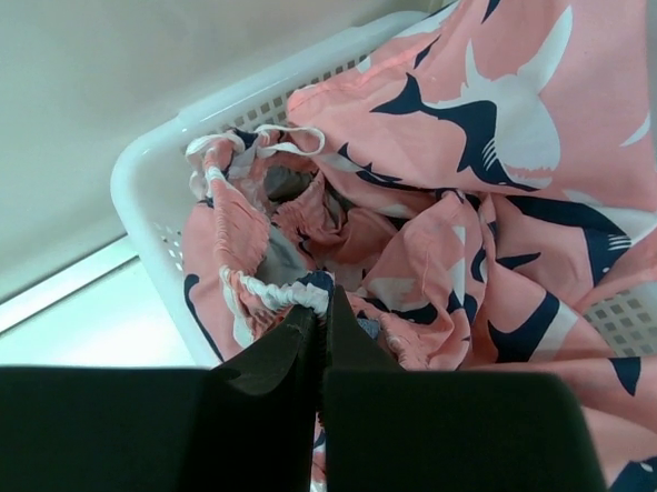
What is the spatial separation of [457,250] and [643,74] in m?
0.12

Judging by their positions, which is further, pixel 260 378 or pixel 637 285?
pixel 637 285

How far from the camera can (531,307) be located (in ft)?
0.89

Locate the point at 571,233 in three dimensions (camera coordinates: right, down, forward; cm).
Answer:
(15.1, -0.8, 26.3)

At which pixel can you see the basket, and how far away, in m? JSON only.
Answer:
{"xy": [145, 187], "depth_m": 0.284}

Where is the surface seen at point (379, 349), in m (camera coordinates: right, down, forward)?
(0.011, 0.022, 0.091)

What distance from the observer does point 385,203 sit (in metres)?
0.31

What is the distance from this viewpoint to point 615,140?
21.4cm

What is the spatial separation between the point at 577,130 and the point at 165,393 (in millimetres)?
241

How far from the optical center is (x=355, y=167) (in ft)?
0.95

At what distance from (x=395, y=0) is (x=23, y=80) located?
257 mm

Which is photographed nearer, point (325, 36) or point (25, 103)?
point (25, 103)

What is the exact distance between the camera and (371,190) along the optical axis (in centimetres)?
30.5

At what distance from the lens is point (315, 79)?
32.4 centimetres

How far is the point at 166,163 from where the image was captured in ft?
0.98

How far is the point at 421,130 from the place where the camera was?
0.852 ft

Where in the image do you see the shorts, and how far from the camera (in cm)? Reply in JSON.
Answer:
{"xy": [467, 198], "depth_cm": 26.6}

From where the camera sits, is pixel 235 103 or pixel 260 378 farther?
pixel 235 103

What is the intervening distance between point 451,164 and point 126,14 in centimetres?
18.6
